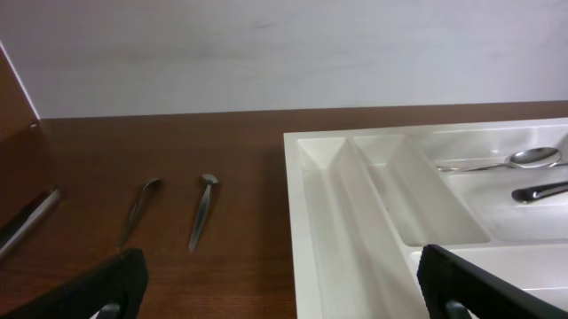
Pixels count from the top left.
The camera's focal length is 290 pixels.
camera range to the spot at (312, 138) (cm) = 40.5
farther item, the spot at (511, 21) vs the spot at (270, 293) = spot at (511, 21)
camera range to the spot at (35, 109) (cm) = 62.0
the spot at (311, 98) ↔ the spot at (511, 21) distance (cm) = 39.9
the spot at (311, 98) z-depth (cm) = 60.9
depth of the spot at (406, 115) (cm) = 57.2
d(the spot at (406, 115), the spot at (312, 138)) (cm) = 27.0
